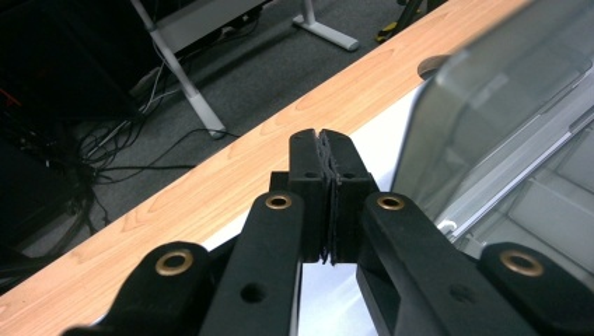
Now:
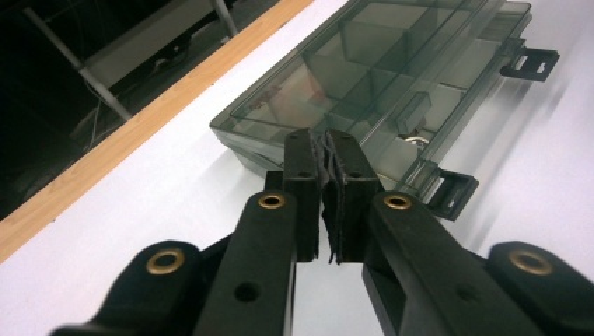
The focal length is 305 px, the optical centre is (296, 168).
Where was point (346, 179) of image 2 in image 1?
on the gripper
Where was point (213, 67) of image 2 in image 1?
[328, 102]
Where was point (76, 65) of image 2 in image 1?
[148, 25]
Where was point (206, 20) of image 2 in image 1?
out of view
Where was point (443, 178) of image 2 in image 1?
out of view
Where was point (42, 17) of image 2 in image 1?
out of view
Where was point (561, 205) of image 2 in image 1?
out of view
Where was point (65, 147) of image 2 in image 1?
[125, 107]
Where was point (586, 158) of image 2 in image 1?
out of view
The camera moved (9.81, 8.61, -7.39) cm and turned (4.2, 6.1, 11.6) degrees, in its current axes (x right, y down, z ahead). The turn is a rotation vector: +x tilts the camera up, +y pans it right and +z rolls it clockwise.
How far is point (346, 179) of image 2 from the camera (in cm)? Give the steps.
Same point in image 1: it moves with the camera, so can't triangulate
Estimated depth ≈ 8.2 cm
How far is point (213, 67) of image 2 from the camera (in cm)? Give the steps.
Same point in image 1: (328, 102)
Lens distortion: small
Without the rotation = (328, 102) rotated by (-4.2, -6.1, -11.6) degrees = (284, 123)
Disparity in x = 284 - 213 = 71 px
Pixels from centre = 284 - 296 = -12 px
Depth = (focal length · move right - pixels from centre · move ahead) / disparity = (305 · 9.81 - (-12) · (-7.39)) / 71 = (2992.05 - 88.68) / 71 = 2903.37 / 71 = 40.9 cm
